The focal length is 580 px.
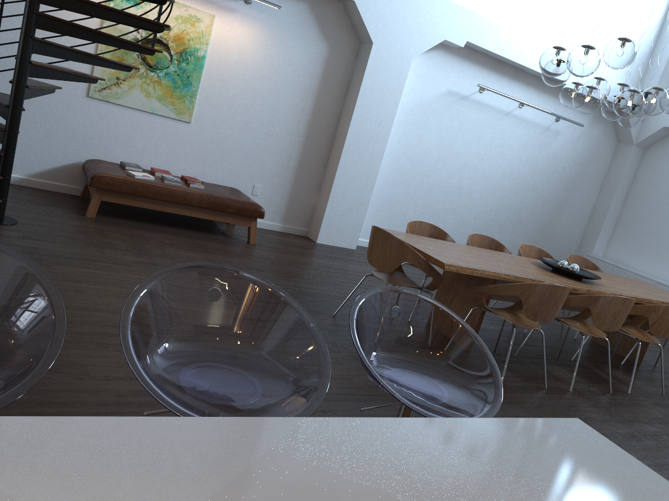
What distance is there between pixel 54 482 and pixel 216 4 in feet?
20.7

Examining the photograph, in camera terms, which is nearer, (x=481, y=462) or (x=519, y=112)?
(x=481, y=462)

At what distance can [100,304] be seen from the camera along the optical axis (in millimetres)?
3656

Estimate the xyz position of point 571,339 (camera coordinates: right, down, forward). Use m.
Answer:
(2.58, 0.97, 6.28)

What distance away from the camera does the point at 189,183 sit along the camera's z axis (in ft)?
20.2

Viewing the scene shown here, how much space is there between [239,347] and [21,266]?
577mm

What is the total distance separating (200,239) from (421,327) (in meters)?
4.37

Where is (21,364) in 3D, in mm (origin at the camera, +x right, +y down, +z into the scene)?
(-648, 236, 1199)

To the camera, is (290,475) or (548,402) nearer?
(290,475)

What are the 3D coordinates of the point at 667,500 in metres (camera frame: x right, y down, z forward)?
(0.77, 0.58, 1.33)

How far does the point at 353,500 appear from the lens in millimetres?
1000

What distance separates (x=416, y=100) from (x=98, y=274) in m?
5.09

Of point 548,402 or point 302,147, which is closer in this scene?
point 548,402

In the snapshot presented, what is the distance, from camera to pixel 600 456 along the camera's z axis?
146 cm

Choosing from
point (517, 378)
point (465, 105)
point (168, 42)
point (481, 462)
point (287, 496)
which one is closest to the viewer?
point (287, 496)

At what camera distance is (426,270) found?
438 centimetres

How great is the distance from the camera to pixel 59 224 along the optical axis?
200 inches

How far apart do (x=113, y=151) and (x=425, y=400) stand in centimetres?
558

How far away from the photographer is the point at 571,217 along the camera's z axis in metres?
9.84

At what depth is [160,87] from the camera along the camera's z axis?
20.8ft

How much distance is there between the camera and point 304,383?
1470mm

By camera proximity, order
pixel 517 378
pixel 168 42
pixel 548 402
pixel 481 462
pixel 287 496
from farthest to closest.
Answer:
1. pixel 168 42
2. pixel 517 378
3. pixel 548 402
4. pixel 481 462
5. pixel 287 496

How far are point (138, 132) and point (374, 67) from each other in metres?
2.89
